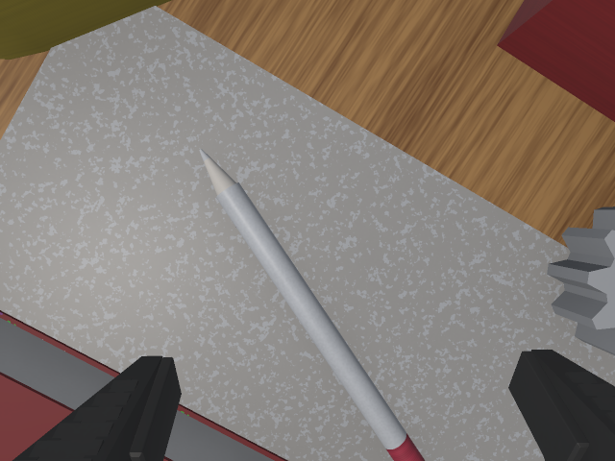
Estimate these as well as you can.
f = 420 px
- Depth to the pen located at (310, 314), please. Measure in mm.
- 123mm from the camera.
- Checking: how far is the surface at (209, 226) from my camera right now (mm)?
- Somewhere near 129mm.
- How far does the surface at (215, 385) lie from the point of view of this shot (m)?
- Around 0.131m.
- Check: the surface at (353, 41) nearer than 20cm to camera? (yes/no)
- yes
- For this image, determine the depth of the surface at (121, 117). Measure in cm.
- It's about 12.7cm away.
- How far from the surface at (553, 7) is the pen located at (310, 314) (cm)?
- It's about 10.2cm.
